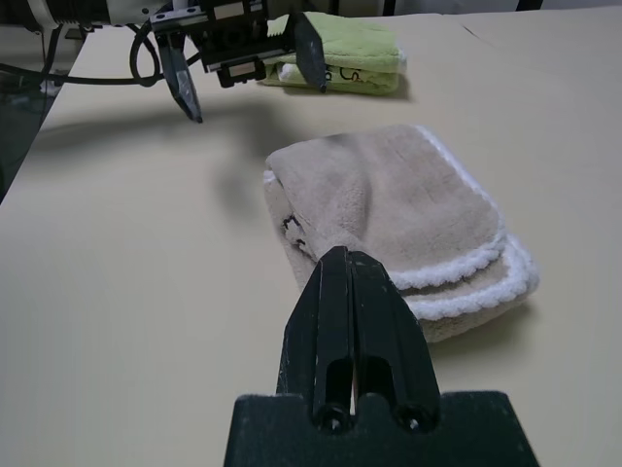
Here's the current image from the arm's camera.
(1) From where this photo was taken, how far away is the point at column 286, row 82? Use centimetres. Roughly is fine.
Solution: 43 centimetres.
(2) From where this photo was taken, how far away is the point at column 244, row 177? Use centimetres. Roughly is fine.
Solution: 31 centimetres.
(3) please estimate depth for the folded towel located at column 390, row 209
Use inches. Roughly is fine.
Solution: 9 inches.
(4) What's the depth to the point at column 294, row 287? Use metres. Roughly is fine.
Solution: 0.23 metres.
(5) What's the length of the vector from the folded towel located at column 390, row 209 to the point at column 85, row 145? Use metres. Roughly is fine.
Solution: 0.27 metres.
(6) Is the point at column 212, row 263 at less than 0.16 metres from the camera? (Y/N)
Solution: N.
